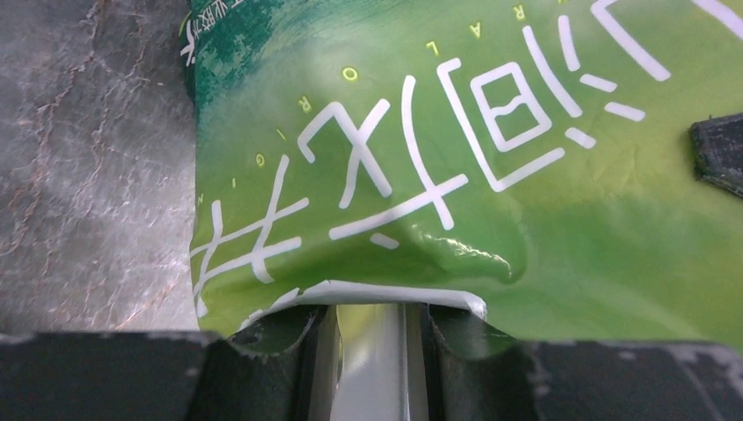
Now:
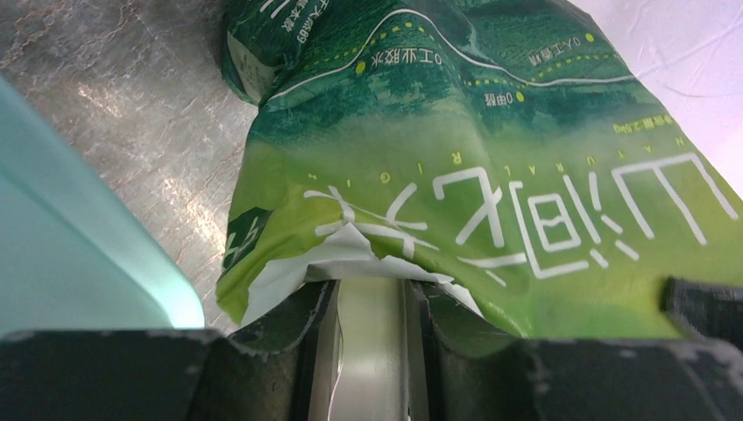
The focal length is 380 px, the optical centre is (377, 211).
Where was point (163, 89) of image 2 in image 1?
[166, 198]
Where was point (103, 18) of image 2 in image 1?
[80, 166]
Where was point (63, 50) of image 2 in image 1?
[59, 209]
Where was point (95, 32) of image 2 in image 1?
[78, 181]
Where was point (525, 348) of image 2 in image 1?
on the gripper
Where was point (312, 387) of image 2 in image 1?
on the gripper
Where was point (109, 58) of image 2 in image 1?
[102, 196]
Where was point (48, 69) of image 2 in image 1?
[55, 230]
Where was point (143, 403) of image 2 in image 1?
on the gripper
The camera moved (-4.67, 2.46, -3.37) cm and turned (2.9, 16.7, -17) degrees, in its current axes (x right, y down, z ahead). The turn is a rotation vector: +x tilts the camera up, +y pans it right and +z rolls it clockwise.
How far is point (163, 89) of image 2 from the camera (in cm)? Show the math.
Match in image 1: (166, 198)
Lens distortion: small
Without the rotation = (166, 198) rotated by (-2.9, -16.7, 17) degrees = (6, 121)
Parallax in x = 6 - 163 = -157 px
Pixels from centre = 6 - 377 = -371 px
Depth = (focal length * move right - pixels from centre * move ahead) / parallax = (380 * (-4.67) - (-371) * (-3.37)) / (-157) = (-1774.6 - 1250.27) / (-157) = -3024.87 / (-157) = 19.3 cm
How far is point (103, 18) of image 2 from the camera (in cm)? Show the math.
Match in image 1: (80, 166)
Lens distortion: small
Without the rotation = (80, 166) rotated by (-2.9, -16.7, 17) degrees = (-114, 41)
Parallax in x = -114 - 103 = -217 px
Pixels from centre = -114 - 377 = -491 px
Depth = (focal length * move right - pixels from centre * move ahead) / parallax = (380 * (-4.67) - (-491) * (-3.37)) / (-217) = (-1774.6 - 1654.67) / (-217) = -3429.27 / (-217) = 15.8 cm
